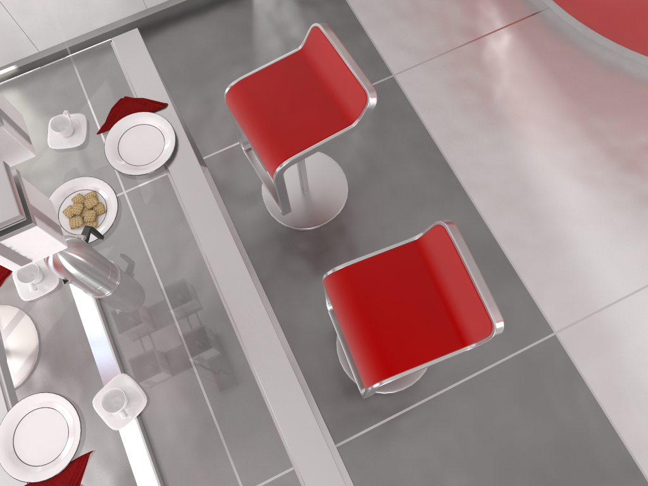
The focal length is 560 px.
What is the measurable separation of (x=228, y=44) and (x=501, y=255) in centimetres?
180

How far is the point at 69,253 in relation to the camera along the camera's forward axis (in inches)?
51.9

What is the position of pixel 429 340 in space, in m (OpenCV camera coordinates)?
(0.33, 0.30, 1.73)

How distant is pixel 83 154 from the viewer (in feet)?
5.55

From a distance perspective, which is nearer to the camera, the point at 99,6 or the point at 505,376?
the point at 505,376

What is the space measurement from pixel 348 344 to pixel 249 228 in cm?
105

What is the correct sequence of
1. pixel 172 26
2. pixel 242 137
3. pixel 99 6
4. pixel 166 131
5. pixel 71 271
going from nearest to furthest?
pixel 71 271 → pixel 166 131 → pixel 242 137 → pixel 99 6 → pixel 172 26

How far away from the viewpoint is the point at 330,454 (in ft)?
4.56

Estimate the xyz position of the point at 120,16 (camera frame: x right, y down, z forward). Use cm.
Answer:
(-108, -120, 297)

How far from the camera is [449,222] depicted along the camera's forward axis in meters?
1.75

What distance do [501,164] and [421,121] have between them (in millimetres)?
448

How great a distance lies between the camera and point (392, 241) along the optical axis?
2625 mm

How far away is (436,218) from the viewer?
2.66 m

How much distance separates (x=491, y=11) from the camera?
304 centimetres

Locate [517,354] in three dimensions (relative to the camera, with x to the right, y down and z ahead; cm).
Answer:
(84, 48, 244)

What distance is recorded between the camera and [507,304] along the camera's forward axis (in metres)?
2.51

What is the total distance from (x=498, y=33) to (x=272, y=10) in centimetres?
123

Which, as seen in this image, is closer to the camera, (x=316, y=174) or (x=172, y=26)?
(x=316, y=174)

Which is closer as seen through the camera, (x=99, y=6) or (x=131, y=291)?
(x=131, y=291)

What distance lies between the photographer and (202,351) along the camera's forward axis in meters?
1.49

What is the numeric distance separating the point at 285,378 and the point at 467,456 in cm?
122

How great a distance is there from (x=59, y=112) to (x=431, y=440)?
6.11 ft

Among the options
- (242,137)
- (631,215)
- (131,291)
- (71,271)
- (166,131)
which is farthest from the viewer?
(631,215)
